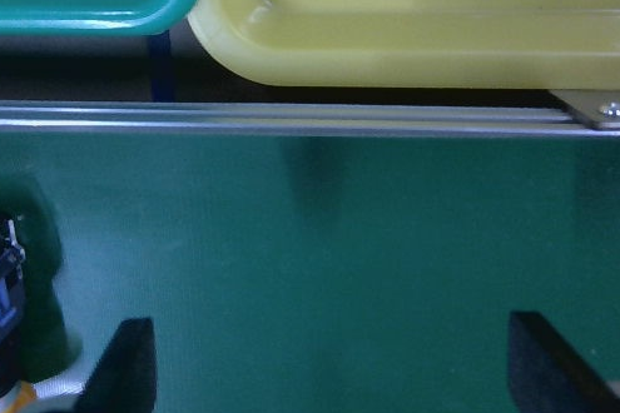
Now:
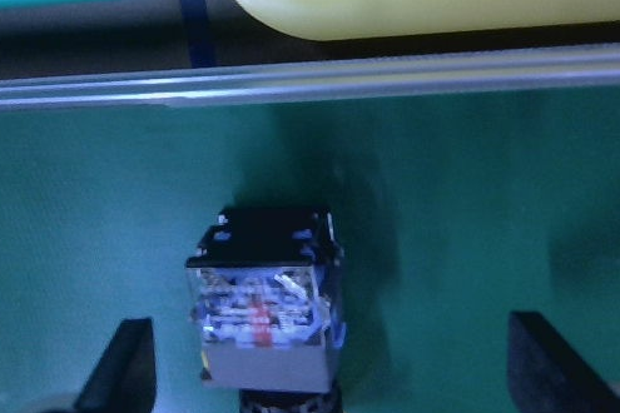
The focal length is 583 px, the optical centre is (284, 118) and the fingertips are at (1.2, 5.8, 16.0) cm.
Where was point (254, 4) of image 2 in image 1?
[219, 51]
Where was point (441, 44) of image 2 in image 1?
[368, 95]
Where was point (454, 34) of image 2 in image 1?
[378, 89]
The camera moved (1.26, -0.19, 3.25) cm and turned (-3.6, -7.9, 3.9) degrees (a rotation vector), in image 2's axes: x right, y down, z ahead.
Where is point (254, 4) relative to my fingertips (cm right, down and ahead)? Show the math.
In image 1: (219, 51)
Lens distortion: small
With the camera's turn undone = (219, 51) rotated by (3.6, 7.9, -3.9) degrees = (294, 16)
Disparity in x = 294 − 254 = 40 px
Pixels from centre = 294 − 284 = 10 px
Depth = (focal length × move right − pixels from centre × move ahead) / disparity = (583 × 1.26 − 10 × 3.25) / 40 = (734.58 − 32.5) / 40 = 702.08 / 40 = 17.6 cm
Right of the camera = (x − centre x) × depth / focal length = (254 − 284) × 17.6 / 583 = -0.9 cm
Down from the camera = (y − centre y) × depth / focal length = (4 − 118) × 17.6 / 583 = -3.4 cm
From the fingertips = (right, down, depth) − fingertips = (-0.9, -3.4, 17.6) − (1.2, 5.8, 16.0) = (-2.1, -9.2, 1.6) cm
Between the fingers? no
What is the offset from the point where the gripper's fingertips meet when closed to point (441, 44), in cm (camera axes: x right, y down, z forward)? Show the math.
In image 1: (368, 95)
Lens distortion: small
With the camera's turn undone = (368, 95) rotated by (3.6, 7.9, -3.9) degrees = (450, 48)
Disparity in x = 450 − 441 = 9 px, too small to triangulate
Depth ≈ 18.3 cm
Right of the camera = (x − centre x) × depth / focal length = (441 − 284) × 18.3 / 583 = 4.9 cm
Down from the camera = (y − centre y) × depth / focal length = (44 − 118) × 18.3 / 583 = -2.3 cm
From the fingertips = (right, down, depth) − fingertips = (4.9, -2.3, 18.3) − (1.2, 5.8, 16.0) = (3.7, -8.1, 2.3) cm
Between the fingers? no
